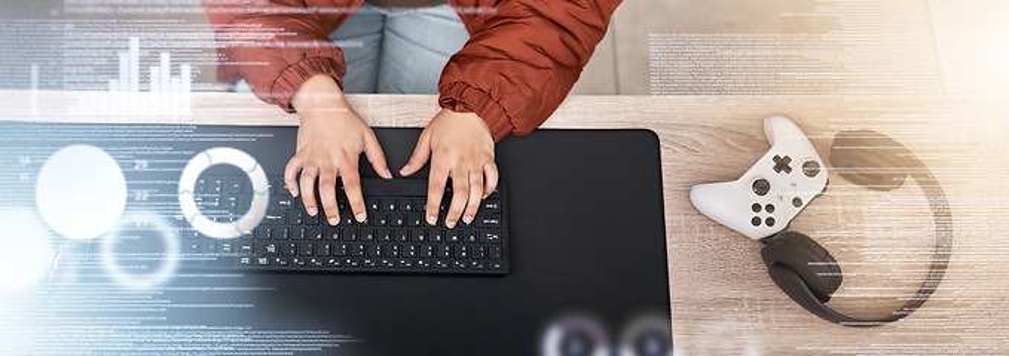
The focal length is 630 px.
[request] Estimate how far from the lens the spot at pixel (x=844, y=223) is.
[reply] approx. 76.8 cm
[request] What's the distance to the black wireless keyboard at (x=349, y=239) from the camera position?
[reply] approx. 75.0 cm
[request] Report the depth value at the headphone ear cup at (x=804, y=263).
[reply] approx. 72.3 cm
